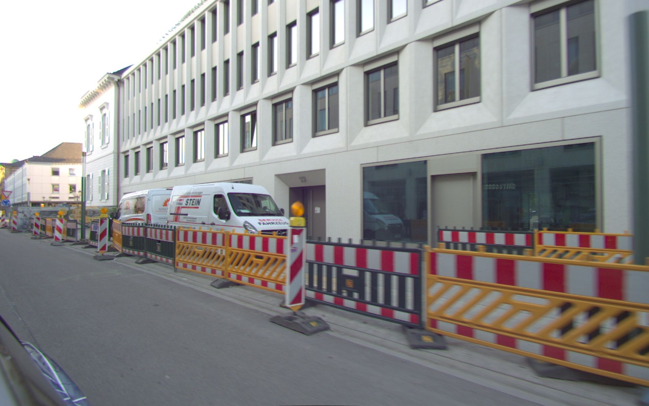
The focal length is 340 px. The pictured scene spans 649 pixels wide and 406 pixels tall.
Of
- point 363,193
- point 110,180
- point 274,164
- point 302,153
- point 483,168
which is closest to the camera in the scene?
point 483,168

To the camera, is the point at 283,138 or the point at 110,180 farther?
the point at 110,180

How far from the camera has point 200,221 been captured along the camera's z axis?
10780mm

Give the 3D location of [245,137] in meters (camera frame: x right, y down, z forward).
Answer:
(-3.85, -3.30, 17.66)

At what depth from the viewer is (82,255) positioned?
12.1 metres

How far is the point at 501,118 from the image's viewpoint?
864cm

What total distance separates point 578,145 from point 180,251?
30.8ft

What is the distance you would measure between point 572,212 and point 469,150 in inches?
109

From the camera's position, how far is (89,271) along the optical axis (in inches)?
335

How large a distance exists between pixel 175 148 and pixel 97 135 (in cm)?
1656

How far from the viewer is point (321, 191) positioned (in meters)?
14.8

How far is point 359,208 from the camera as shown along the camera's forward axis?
11.7 meters

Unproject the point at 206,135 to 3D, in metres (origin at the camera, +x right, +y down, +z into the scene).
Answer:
(-6.47, -3.67, 19.27)

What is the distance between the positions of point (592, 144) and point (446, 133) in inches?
132

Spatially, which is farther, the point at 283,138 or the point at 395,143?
the point at 283,138

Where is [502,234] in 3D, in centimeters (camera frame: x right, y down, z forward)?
(414, 72, 765)

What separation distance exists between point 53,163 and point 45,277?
85.2m

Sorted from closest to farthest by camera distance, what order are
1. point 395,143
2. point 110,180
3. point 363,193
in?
1. point 395,143
2. point 363,193
3. point 110,180

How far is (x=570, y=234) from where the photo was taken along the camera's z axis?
6834 millimetres

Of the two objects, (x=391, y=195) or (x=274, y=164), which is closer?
(x=391, y=195)

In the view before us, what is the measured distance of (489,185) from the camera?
8.57 metres

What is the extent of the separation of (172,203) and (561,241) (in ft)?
38.3

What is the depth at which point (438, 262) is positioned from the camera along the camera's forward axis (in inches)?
389
